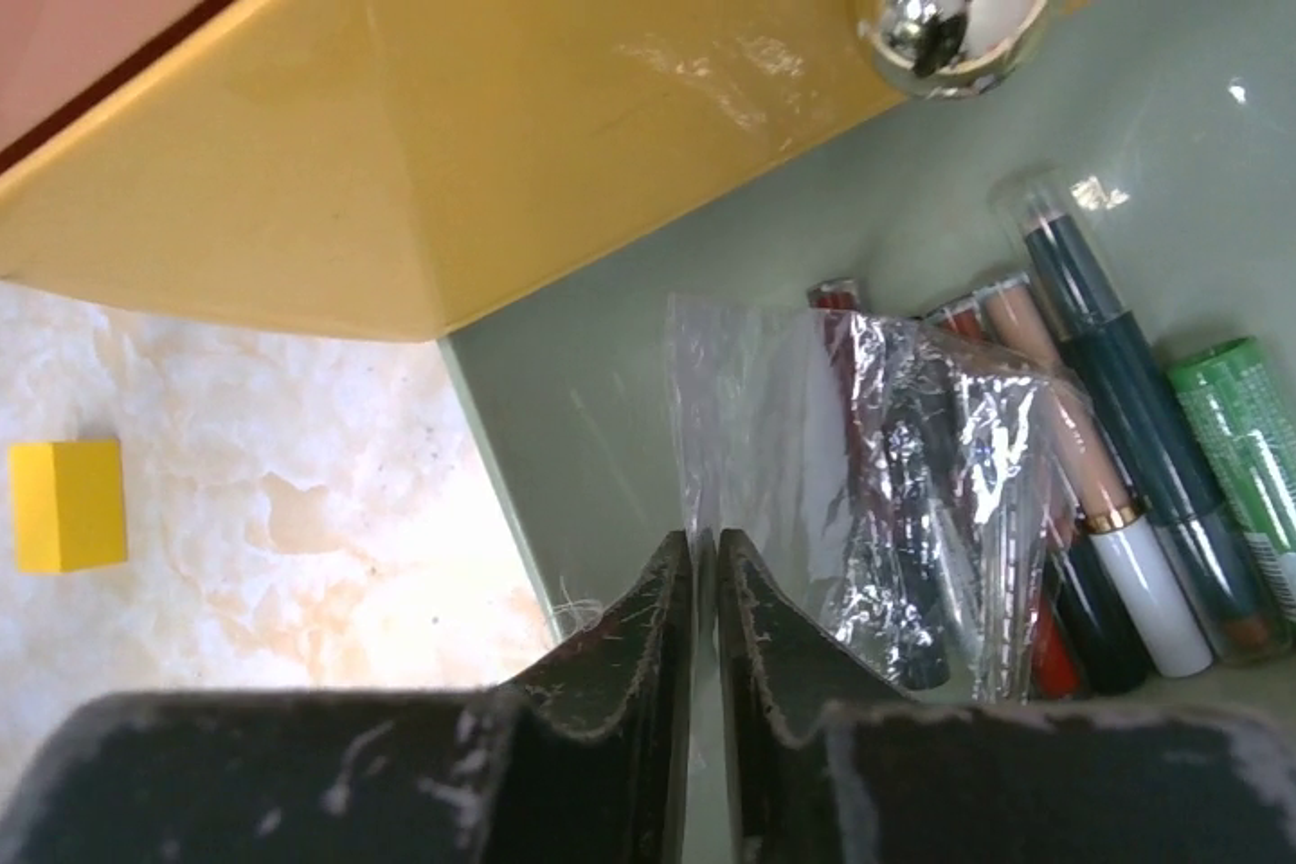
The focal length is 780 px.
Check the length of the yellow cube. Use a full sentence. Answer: In real life, the yellow cube is about 4.9 cm long.
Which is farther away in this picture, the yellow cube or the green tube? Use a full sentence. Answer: Seen from the camera, of the yellow cube and the green tube the further one is the yellow cube.
